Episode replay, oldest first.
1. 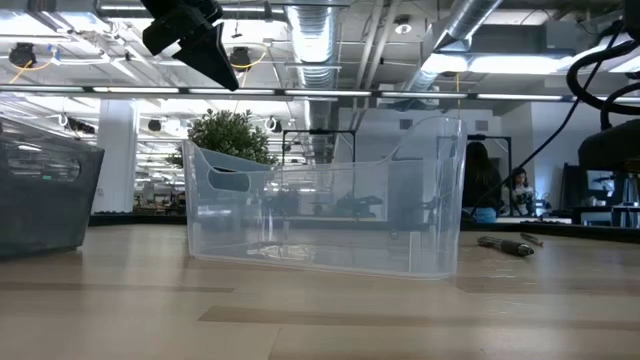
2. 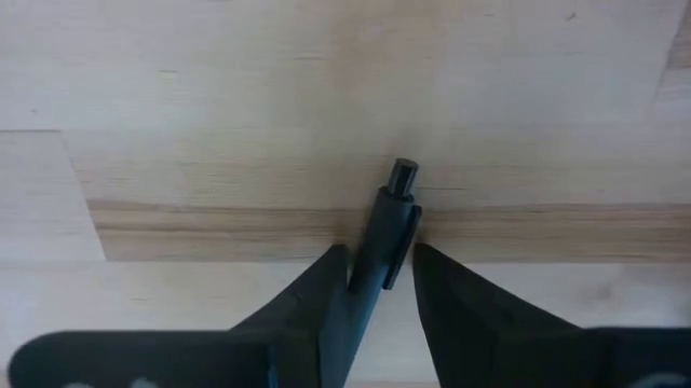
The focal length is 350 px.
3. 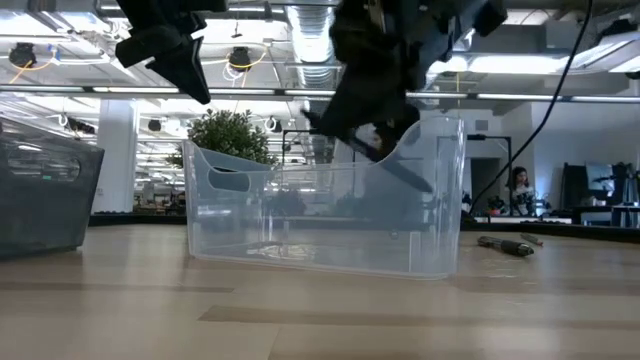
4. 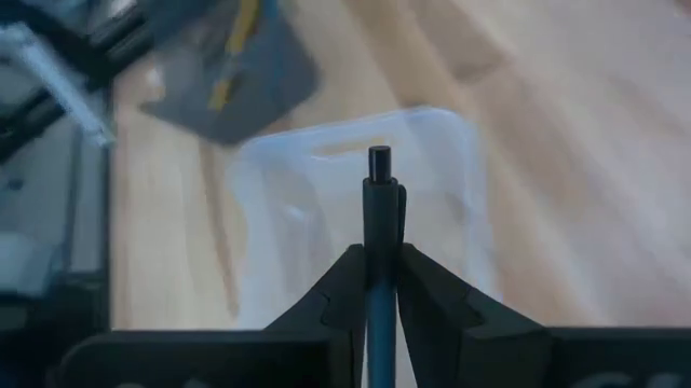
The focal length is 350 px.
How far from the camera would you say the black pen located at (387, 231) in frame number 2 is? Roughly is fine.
Around 9 centimetres

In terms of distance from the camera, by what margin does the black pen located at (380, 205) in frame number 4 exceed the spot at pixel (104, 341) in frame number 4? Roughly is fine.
Around 6 centimetres

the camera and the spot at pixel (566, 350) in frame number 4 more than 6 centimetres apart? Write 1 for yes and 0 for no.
0

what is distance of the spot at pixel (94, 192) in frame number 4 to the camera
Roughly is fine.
Around 40 centimetres

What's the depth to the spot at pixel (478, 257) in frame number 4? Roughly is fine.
Around 21 centimetres

